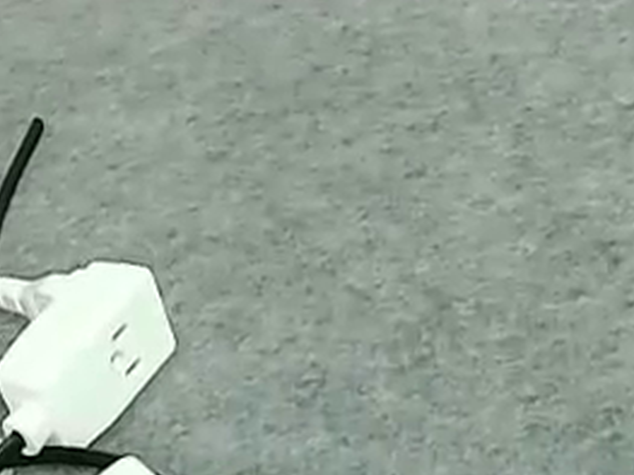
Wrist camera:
If the plug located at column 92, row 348 slid sideways at a constant speed, which way, right or left, would get it out of the photo sooner? left
Suppose the plug gets nudged to the right in the picture; would it end up more centred? yes
